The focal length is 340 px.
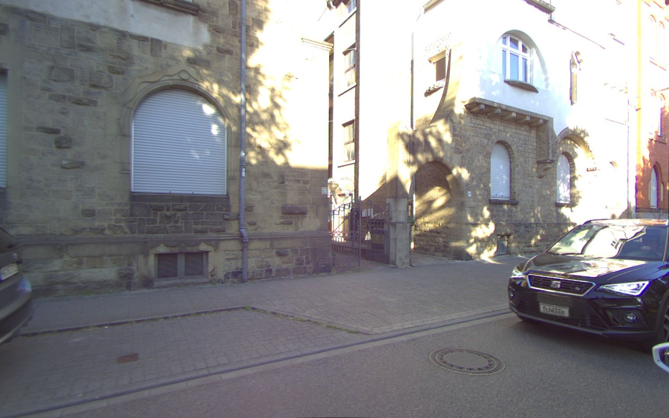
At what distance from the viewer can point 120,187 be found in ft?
20.9

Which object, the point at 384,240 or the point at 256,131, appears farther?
the point at 384,240

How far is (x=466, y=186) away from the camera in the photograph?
36.7 ft

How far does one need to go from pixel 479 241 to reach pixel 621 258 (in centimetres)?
718

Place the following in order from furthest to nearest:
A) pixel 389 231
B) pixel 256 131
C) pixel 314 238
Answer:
pixel 389 231
pixel 314 238
pixel 256 131

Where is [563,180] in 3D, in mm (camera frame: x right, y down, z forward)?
(9705, -1254, 14670)

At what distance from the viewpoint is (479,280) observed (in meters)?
7.90

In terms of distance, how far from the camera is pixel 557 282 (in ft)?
14.8

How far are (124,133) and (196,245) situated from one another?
7.84 feet

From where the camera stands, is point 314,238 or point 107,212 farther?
point 314,238

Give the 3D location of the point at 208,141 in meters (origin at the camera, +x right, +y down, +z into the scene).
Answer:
(-2.75, -1.44, 7.35)

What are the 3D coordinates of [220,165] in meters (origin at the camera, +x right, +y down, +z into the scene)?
(-2.53, -0.95, 7.45)

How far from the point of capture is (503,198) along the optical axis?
12045 mm

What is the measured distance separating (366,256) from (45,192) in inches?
307

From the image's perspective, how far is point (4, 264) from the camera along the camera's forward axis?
10.3 feet

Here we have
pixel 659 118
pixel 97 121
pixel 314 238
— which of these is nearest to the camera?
pixel 97 121

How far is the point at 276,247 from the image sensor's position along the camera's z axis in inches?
307

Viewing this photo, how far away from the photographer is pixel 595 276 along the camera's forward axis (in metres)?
4.21

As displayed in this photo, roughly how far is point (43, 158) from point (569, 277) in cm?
825

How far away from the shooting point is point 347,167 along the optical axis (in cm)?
1805

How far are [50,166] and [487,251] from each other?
11.8 metres

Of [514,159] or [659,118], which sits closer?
[514,159]

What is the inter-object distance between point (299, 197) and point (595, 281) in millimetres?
5812
